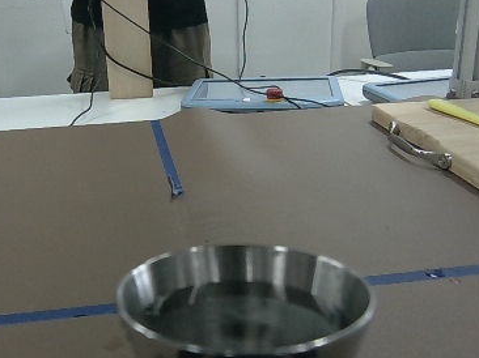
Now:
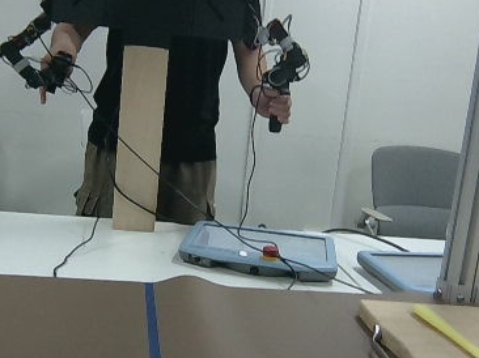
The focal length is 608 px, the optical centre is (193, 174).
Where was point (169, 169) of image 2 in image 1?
[161, 37]
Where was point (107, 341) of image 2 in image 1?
[121, 167]
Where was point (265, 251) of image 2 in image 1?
[268, 94]
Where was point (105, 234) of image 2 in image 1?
[104, 104]
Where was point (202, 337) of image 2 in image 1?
[216, 154]
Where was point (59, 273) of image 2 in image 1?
hidden
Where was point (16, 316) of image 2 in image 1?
[24, 159]
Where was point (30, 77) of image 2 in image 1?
out of view
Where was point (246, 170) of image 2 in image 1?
[239, 38]
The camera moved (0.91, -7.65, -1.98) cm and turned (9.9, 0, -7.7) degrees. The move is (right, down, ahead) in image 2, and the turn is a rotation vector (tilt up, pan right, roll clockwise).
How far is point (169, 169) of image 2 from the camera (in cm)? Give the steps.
Same point in image 1: (161, 37)
Lens distortion: small
With the camera's turn undone = (161, 37) rotated by (-9.9, 0, 7.7) degrees = (173, 141)
Shift in y = 141 - 169 = -28 px
Pixels from centre = 141 - 174 = -33 px
Depth = (focal length * move down - pixels from centre * move ahead) / shift = (608 * (-7.65) - (-33) * (-1.98)) / (-28) = (-4651.2 - 65.34) / (-28) = -4716.54 / (-28) = 168.4 cm
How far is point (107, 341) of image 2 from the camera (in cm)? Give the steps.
Same point in image 1: (121, 167)
Lens distortion: small
With the camera's turn undone = (121, 167) rotated by (-9.9, 0, 7.7) degrees = (115, 263)
Shift in y = 263 - 341 = -78 px
Pixels from centre = 263 - 174 = 89 px
Depth = (focal length * move down - pixels from centre * move ahead) / shift = (608 * (-7.65) - 89 * (-1.98)) / (-78) = (-4651.2 - (-176.22)) / (-78) = -4474.98 / (-78) = 57.4 cm
